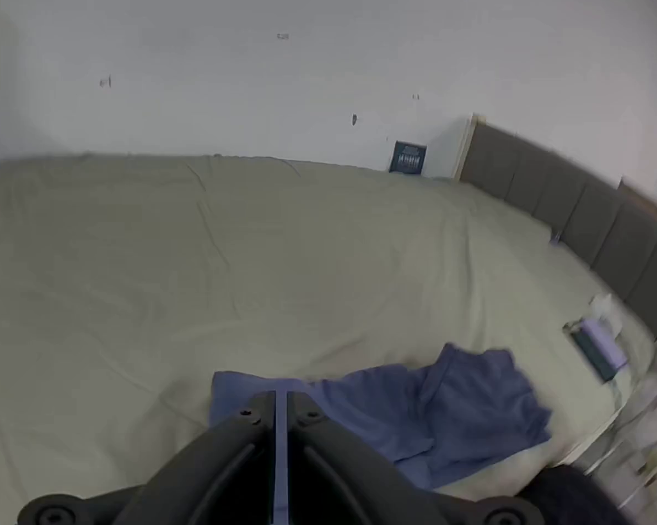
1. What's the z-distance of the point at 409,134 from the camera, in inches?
The camera is 52.8 in from the point at 409,134.
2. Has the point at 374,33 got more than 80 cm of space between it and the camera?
yes
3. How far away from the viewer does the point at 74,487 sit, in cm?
I'd estimate 16.1 cm.
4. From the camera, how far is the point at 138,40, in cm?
Its depth is about 77.8 cm.
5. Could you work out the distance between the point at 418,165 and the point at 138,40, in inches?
Straight line: 51.8 in.
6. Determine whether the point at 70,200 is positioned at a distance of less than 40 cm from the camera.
no
